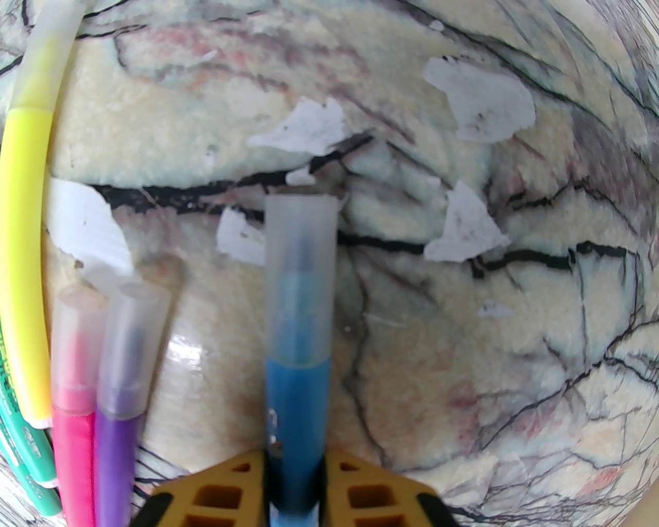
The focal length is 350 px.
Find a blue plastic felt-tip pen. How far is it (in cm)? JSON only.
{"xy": [300, 224], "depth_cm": 7.0}
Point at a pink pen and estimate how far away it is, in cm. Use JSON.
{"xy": [81, 308], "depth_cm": 7.5}
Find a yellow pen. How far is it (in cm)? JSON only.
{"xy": [26, 136], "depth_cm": 6.4}
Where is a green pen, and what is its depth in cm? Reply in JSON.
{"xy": [33, 445], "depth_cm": 8.2}
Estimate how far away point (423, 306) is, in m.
0.08
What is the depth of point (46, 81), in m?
0.06
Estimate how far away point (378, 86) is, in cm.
7.3
